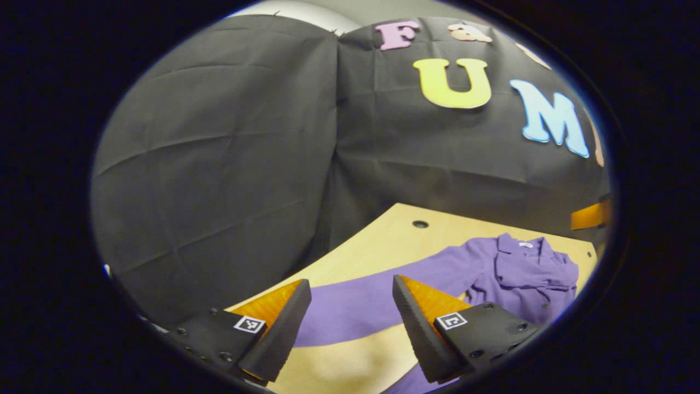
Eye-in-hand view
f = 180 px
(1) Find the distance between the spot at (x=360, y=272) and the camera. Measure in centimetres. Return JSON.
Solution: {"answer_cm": 33.4}
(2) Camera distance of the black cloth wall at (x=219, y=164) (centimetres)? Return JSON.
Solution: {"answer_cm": 52.7}
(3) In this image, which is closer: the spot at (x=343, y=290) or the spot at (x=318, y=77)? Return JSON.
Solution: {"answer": "spot at (x=343, y=290)"}
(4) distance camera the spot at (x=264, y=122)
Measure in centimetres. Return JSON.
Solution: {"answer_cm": 63.5}
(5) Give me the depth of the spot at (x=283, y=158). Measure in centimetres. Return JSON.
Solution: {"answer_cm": 74.9}
